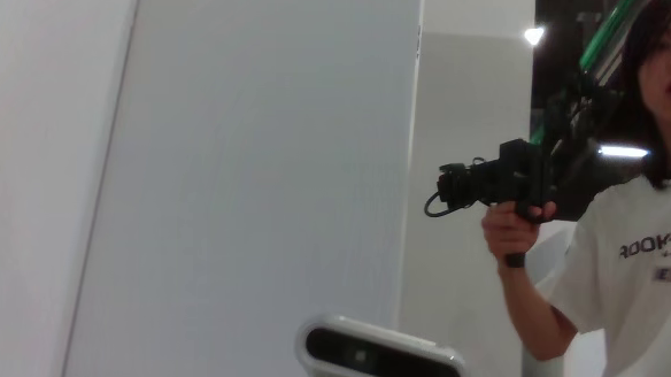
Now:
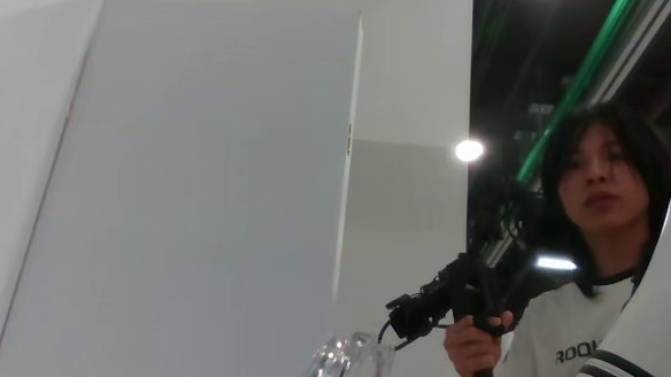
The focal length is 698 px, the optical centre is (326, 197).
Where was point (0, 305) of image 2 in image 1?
[85, 218]
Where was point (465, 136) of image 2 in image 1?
[531, 24]
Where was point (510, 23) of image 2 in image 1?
out of view
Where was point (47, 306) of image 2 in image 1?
[129, 218]
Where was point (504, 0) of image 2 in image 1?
out of view
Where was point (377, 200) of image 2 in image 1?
[437, 96]
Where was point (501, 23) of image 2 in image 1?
out of view
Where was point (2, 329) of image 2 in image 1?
[89, 240]
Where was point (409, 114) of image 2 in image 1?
[470, 3]
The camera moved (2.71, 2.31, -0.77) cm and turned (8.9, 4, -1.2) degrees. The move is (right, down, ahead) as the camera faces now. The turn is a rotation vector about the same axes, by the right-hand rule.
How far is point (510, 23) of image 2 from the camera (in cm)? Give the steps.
Match in image 1: out of view, so can't triangulate
Estimated depth: about 428.9 cm
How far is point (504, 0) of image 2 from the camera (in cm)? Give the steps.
Match in image 1: out of view, so can't triangulate
Estimated depth: about 414.9 cm
